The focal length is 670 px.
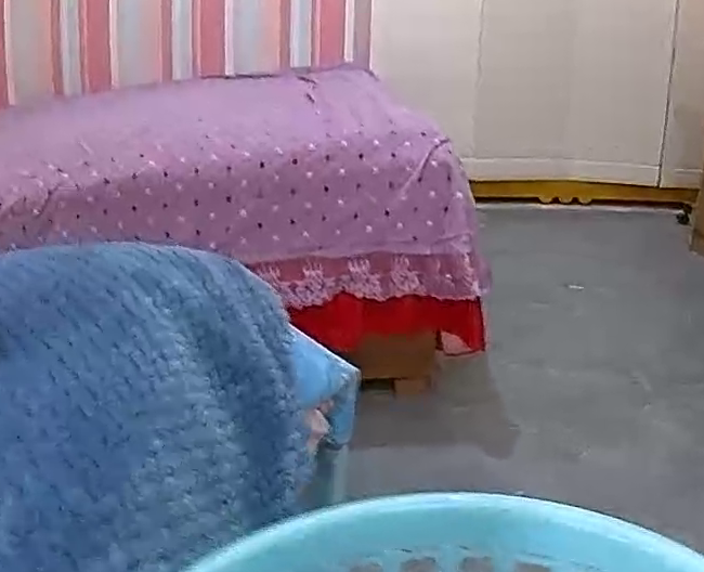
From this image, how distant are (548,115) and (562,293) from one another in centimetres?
98.8

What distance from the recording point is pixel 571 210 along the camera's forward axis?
2451mm

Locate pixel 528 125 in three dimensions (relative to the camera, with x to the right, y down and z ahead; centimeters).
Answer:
(64.2, -62.2, 242.2)

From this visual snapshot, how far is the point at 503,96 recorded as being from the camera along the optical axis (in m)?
2.375

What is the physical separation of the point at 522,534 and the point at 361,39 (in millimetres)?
2711

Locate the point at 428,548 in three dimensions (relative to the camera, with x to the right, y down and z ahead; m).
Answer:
(0.028, 0.101, 0.243)

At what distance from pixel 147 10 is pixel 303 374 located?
2.672 metres

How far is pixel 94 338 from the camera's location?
37.4cm

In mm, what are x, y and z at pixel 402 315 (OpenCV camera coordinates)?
(84, 50, 1121)

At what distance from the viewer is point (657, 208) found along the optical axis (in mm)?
2525

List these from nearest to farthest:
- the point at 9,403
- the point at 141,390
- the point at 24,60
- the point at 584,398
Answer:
1. the point at 9,403
2. the point at 141,390
3. the point at 584,398
4. the point at 24,60

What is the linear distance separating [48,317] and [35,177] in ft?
2.498

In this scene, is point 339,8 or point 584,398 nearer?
point 584,398

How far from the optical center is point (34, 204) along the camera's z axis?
1.003m

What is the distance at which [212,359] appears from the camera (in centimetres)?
42.7

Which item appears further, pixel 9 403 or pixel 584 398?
pixel 584 398

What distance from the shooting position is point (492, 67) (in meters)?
2.331

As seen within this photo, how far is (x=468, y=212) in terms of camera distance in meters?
1.046

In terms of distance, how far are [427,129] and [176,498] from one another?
2.954 feet

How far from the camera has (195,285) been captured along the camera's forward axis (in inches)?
18.66

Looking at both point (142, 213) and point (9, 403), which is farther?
point (142, 213)

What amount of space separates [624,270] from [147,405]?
179.4 cm

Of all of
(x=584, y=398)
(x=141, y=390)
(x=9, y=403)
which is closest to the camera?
(x=9, y=403)
